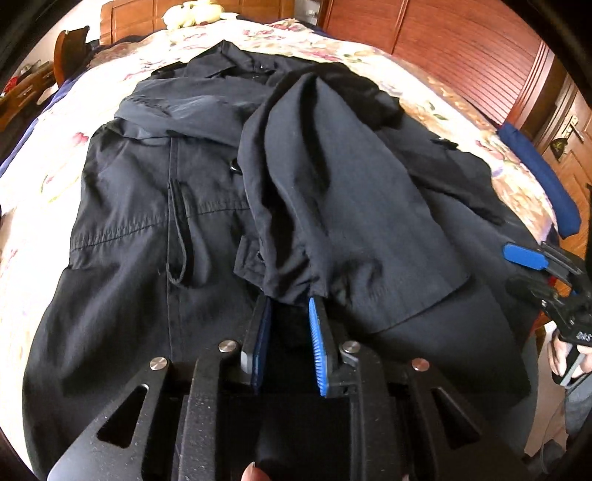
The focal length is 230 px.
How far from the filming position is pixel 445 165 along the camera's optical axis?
18.2 cm

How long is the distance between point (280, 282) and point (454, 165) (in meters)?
0.22

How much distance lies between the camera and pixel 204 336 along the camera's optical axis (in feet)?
0.34

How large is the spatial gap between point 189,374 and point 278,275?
2.55 inches

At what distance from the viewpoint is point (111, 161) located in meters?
0.16

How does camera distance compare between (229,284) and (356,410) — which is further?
(229,284)

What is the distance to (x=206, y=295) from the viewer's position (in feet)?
0.37

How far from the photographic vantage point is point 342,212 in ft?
0.40

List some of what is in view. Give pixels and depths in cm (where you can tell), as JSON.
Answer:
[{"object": "wooden wardrobe", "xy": [463, 44]}, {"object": "large black coat", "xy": [148, 229], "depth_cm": 12.6}]

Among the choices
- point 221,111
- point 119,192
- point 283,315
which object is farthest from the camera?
point 221,111

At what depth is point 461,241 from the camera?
0.455 feet

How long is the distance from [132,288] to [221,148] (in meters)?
0.14

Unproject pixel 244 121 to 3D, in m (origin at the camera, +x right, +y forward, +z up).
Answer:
(-0.044, 0.189, 0.121)

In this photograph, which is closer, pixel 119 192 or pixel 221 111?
pixel 119 192

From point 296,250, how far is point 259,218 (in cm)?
2.6

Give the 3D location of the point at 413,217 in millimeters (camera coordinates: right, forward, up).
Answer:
(74, 121, 19)

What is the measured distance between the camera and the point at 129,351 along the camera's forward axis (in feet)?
0.30

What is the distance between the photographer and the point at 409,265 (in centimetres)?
11.3
